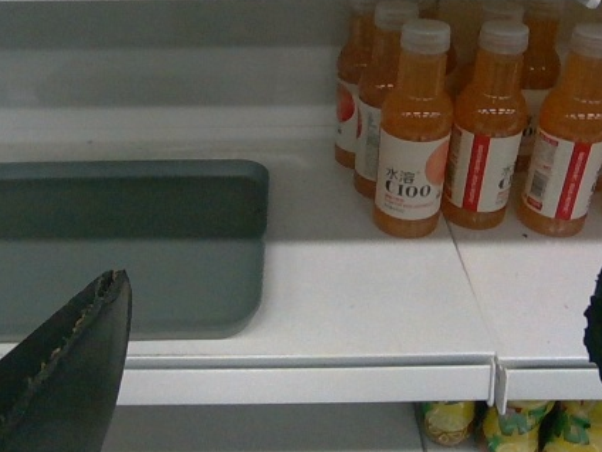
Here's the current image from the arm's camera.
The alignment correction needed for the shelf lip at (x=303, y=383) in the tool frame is 1.0 cm to the left and 27.6 cm down.
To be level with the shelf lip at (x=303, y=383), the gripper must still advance 19.3 cm.
